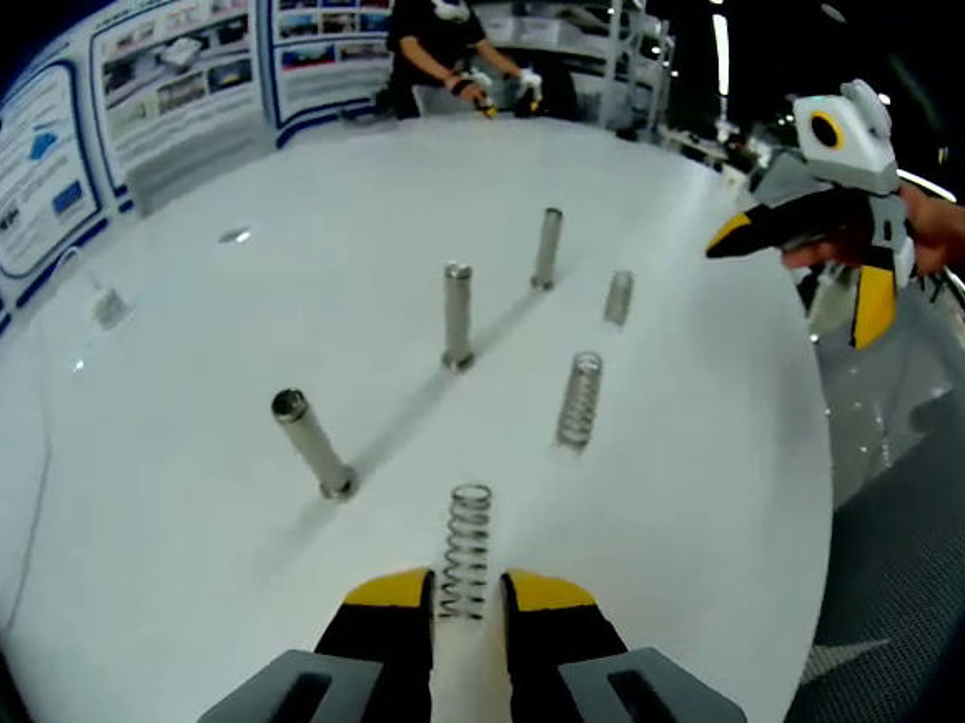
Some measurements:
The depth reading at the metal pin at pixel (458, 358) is 17.9 cm.
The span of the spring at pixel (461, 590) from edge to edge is 1.5 cm.
